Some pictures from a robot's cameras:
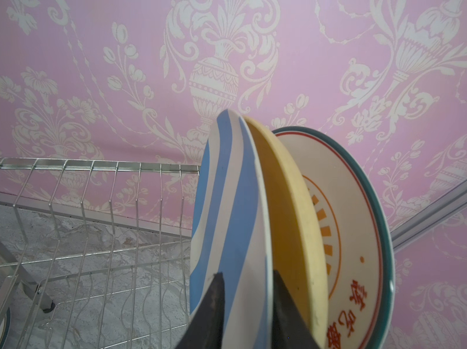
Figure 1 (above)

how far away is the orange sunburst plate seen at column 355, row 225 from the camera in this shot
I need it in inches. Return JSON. {"value_in": 4.9}
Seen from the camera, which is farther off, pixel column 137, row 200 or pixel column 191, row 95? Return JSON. {"value": "pixel column 137, row 200"}
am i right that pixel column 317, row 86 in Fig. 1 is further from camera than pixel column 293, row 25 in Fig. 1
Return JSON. {"value": true}
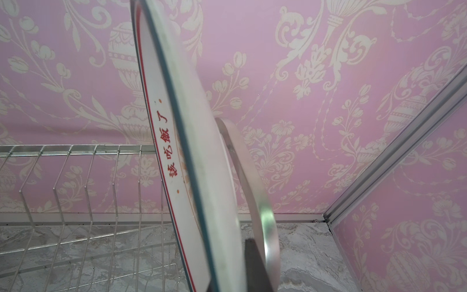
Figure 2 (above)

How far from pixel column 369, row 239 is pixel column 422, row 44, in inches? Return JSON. {"value_in": 19.4}
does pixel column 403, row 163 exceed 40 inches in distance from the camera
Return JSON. {"value": false}
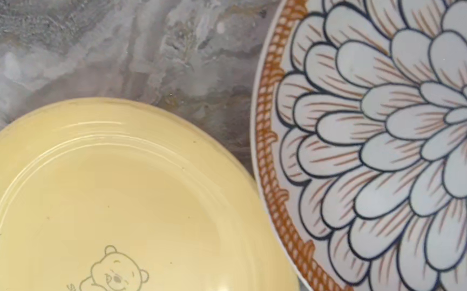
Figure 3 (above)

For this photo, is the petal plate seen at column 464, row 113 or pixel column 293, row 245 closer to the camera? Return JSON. {"value": "pixel column 293, row 245"}
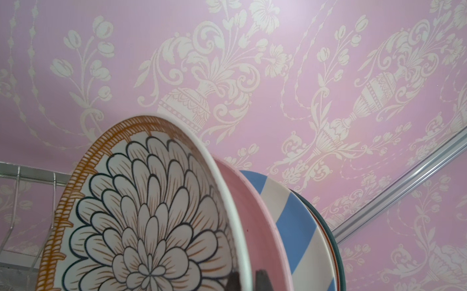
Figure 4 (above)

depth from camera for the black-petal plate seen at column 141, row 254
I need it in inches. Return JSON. {"value_in": 6.3}
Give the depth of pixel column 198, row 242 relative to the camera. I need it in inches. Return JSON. {"value_in": 5.2}
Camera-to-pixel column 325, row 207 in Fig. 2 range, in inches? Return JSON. {"value_in": 26.6}
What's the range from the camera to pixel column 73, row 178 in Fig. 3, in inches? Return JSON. {"value_in": 7.6}
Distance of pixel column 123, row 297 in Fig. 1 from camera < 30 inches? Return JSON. {"value": true}
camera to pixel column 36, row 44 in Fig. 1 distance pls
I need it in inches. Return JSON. {"value_in": 12.1}
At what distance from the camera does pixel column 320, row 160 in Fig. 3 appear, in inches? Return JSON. {"value_in": 7.5}
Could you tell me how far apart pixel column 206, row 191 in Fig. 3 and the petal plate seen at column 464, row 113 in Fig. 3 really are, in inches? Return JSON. {"value_in": 4.7}
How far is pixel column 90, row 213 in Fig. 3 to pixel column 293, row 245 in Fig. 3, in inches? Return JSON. {"value_in": 4.3}
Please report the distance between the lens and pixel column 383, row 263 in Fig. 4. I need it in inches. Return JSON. {"value_in": 23.0}
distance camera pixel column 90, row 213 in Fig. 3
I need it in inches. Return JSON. {"value_in": 7.7}
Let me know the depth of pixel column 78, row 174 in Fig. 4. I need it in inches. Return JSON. {"value_in": 7.2}
